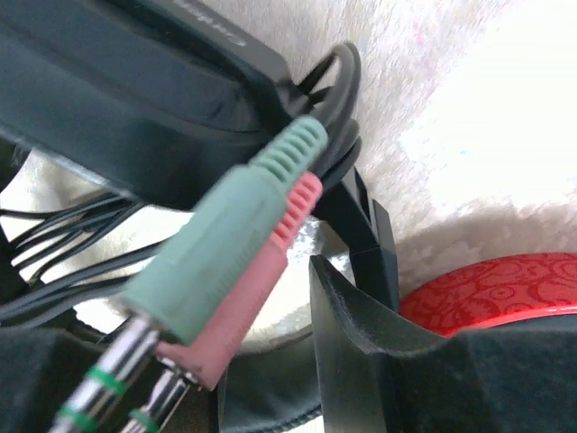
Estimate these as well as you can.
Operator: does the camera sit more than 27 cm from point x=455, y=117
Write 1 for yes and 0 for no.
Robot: 0
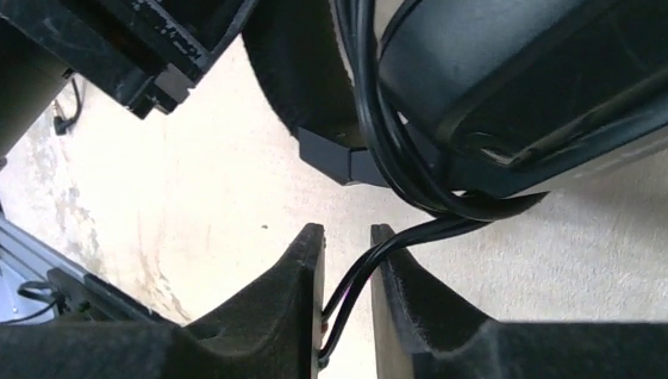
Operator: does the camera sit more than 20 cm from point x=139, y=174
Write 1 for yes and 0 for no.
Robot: 1
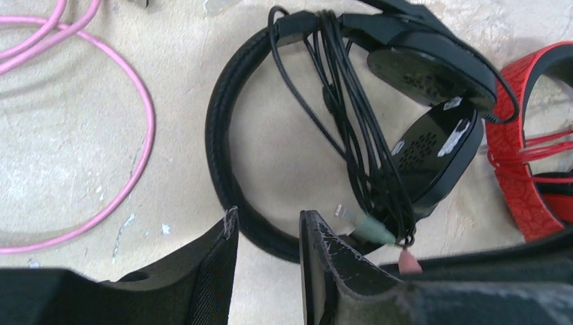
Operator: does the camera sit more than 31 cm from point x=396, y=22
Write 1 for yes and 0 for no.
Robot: 0
